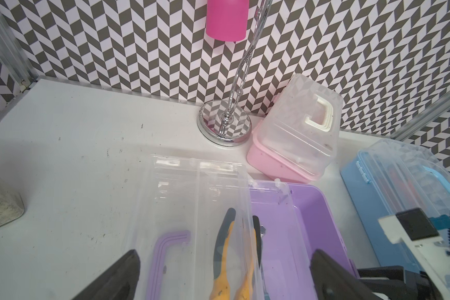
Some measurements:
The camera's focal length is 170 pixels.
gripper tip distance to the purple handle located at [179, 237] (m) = 0.223
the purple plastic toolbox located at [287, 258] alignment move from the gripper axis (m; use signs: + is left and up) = (-0.135, -0.215)
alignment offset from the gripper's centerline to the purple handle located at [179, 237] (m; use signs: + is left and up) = (0.057, -0.165)
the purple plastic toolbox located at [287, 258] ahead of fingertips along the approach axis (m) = 0.137
